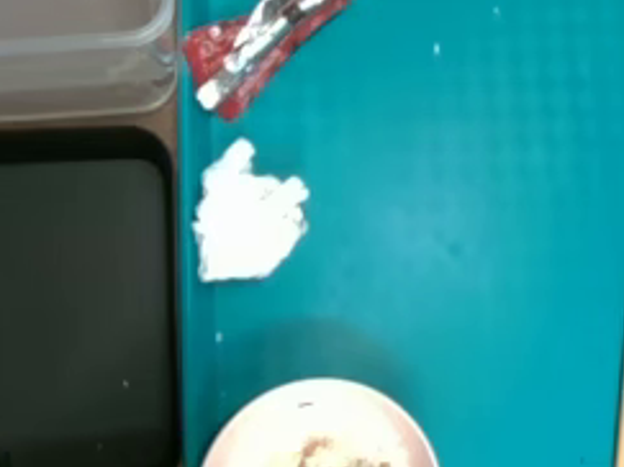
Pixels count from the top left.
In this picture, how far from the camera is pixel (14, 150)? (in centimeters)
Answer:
About 47.5 centimeters
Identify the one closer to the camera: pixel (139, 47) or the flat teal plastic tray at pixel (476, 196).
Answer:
Pixel (139, 47)
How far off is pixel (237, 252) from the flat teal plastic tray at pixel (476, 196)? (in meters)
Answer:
About 0.141 meters
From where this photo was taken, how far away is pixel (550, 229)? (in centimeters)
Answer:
About 48.0 centimeters
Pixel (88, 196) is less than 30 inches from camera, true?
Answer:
Yes
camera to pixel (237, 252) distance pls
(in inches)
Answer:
About 17.7 inches
